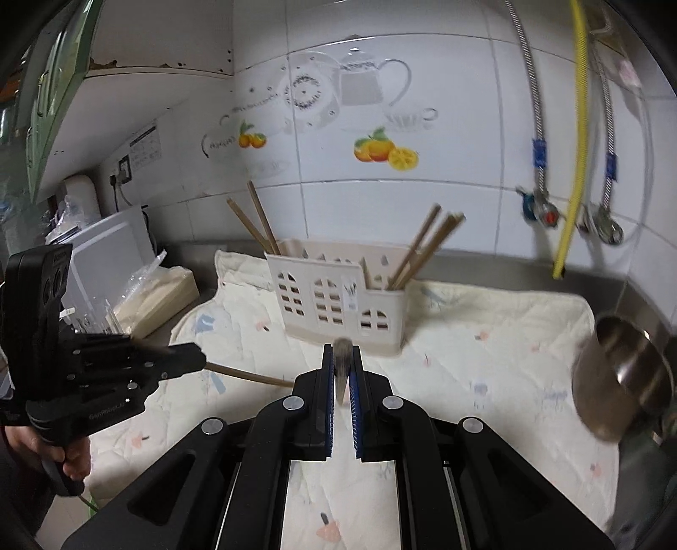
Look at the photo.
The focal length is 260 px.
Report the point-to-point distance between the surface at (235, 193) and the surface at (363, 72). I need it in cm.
~33.6 centimetres

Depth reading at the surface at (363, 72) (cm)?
~29.3 centimetres

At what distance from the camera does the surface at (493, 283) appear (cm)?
~36.3 centimetres

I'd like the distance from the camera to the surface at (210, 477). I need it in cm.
~4.9 centimetres

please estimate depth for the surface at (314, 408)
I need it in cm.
~8.1 centimetres

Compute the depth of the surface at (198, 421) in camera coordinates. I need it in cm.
~26.8 centimetres

